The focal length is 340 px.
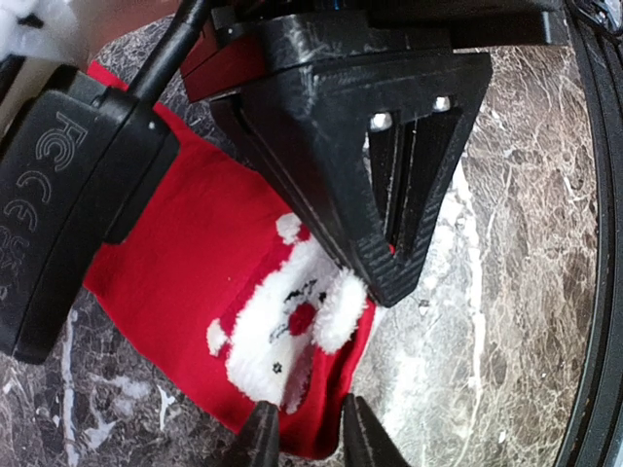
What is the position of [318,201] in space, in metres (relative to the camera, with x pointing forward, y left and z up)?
(0.072, -0.003, 0.007)

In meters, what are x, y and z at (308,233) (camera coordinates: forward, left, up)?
(0.116, -0.002, 0.000)

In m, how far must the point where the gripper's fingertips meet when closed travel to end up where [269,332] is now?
0.031

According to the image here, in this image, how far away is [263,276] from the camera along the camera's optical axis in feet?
0.376

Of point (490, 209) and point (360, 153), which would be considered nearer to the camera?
point (360, 153)

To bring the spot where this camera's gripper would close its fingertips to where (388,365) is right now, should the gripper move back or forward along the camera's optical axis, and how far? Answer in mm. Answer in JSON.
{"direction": "forward", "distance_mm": 26}

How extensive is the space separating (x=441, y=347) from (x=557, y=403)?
7.4cm

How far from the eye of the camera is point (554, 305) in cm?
12.4

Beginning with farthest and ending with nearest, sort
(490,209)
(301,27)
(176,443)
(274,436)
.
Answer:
(490,209), (176,443), (274,436), (301,27)

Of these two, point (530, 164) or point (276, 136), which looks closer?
point (276, 136)

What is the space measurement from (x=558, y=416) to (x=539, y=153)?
135mm

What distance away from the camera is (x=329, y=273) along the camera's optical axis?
0.114 metres

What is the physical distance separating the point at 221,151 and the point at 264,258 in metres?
0.048

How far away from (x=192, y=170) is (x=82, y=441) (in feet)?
0.408

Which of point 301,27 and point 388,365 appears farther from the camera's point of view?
point 388,365

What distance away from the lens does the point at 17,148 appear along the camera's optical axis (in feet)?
0.111

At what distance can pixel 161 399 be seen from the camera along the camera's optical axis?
0.109 m

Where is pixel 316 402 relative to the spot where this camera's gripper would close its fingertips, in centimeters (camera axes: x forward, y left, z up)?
(1.1, -0.2, -0.4)

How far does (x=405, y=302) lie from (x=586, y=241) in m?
0.114

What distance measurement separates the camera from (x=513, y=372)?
11.6 cm

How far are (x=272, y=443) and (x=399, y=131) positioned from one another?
92mm

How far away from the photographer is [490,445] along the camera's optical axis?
10.7 cm

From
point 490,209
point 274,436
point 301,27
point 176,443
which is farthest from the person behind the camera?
point 490,209

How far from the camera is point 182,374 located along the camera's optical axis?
106 mm

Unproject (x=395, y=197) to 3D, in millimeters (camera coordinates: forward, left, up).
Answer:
(98, -28, 11)

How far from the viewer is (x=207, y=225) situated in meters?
0.117

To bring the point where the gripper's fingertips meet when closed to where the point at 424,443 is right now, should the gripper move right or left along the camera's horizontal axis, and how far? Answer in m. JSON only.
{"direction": "right", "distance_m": 0.045}
